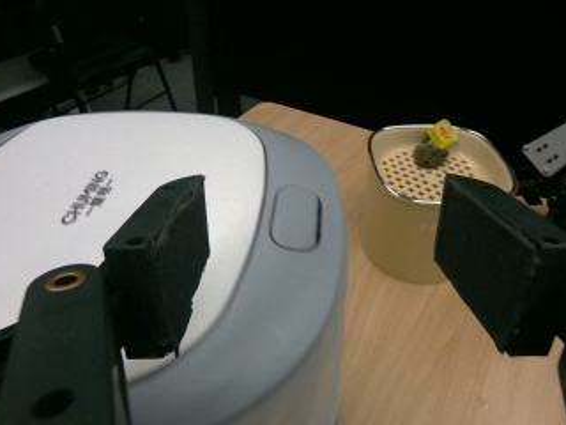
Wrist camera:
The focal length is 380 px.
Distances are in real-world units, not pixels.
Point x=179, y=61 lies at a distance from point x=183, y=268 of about 277.2 centimeters.
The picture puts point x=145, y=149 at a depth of 20.3 centimeters.
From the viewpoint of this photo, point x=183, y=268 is 8.9 centimeters away.
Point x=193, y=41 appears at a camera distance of 155.1 centimeters.
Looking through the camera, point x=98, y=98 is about 222.9 centimeters away.
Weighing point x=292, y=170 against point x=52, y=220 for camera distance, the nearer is point x=52, y=220.
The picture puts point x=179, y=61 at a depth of 257.6 centimeters.
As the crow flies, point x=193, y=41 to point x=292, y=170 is 155.8 centimeters.
